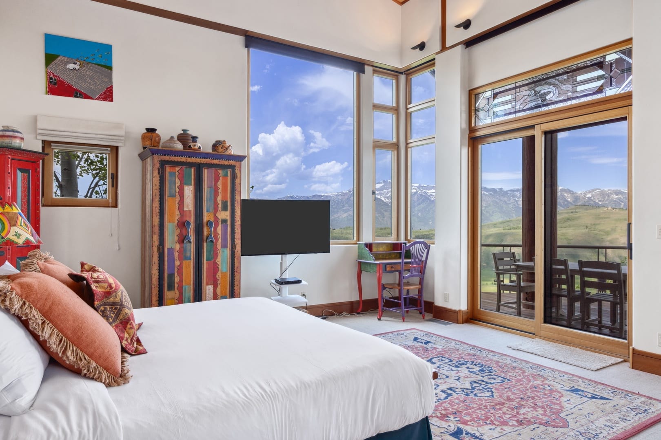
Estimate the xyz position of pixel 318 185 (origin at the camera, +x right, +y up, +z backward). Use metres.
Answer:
(-0.15, 0.42, -5.25)

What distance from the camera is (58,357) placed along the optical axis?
1414 mm

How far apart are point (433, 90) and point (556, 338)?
322 cm

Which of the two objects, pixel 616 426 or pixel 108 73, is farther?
pixel 108 73

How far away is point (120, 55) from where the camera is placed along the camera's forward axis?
157 inches

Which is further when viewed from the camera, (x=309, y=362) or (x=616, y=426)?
(x=616, y=426)

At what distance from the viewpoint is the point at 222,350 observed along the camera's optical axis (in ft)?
6.02

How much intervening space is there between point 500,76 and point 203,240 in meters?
3.50

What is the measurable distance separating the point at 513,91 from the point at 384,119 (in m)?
1.74

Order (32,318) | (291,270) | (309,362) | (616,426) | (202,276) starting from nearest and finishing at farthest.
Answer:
(32,318), (309,362), (616,426), (202,276), (291,270)

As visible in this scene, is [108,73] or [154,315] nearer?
[154,315]

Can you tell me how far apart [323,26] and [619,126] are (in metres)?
3.21

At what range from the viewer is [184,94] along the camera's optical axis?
428cm

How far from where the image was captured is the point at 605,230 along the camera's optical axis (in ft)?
12.2

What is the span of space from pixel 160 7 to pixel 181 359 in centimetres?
355

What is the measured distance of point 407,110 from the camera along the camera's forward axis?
5789mm

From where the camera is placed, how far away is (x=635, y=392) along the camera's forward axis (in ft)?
9.25

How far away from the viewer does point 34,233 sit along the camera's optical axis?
7.70ft

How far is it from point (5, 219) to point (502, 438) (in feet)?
8.90

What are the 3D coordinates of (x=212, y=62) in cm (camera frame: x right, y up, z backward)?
(-122, 163, -444)

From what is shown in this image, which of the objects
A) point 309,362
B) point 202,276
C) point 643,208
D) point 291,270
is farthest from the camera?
point 291,270

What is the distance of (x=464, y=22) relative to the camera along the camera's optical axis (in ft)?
15.3

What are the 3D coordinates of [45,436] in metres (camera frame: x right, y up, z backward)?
(-0.76, -0.58, -1.15)
